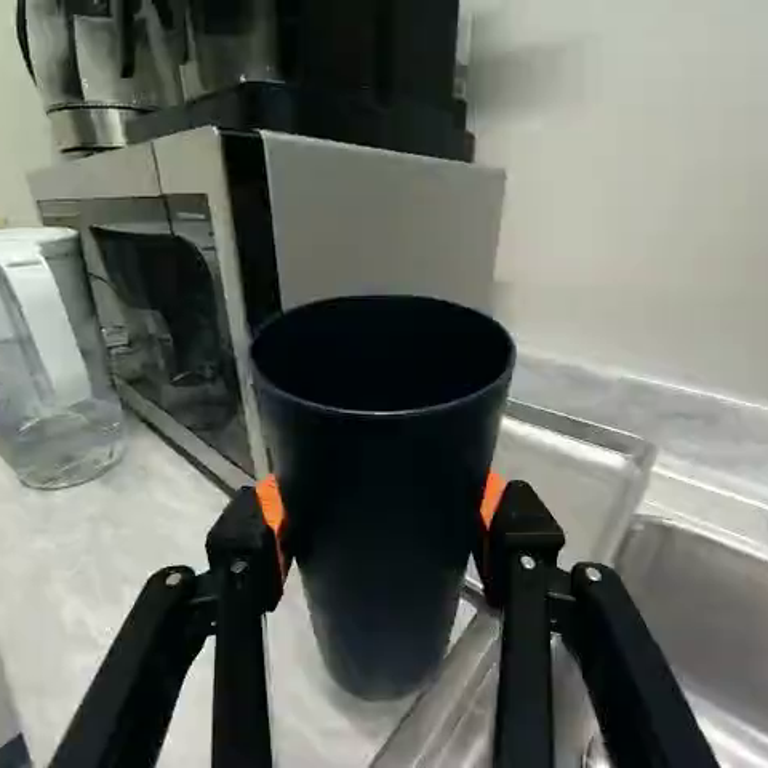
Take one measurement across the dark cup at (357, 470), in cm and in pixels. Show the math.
Real size: about 14.9 cm
Endpoints: (319, 645), (395, 296)
Apparent size = sqrt((395 - 319)^2 + (645 - 296)^2) = 357 px
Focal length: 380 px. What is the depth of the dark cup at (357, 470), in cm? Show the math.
Distance = focal length * real size / apparent size = 380 * 14.9 / 357 = 15.9 cm
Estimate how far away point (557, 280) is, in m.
0.53
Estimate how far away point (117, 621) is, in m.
0.29
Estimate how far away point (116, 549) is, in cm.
35.3
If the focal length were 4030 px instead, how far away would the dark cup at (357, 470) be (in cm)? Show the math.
Distance = focal length * real size / apparent size = 4030 * 14.9 / 357 = 168.2 cm
